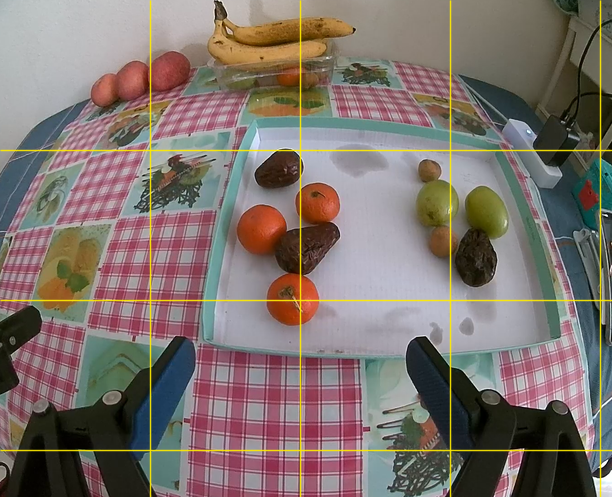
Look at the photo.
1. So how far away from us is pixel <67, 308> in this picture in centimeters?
Roughly 20.6 centimetres from the viewpoint.
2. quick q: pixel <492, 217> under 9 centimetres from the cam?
Nope.
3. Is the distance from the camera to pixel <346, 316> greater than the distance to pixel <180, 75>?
Nope.
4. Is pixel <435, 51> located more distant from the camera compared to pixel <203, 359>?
Yep.
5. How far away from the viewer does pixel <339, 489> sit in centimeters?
Roughly 13.6 centimetres.
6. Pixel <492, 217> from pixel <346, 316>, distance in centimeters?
15.8 centimetres
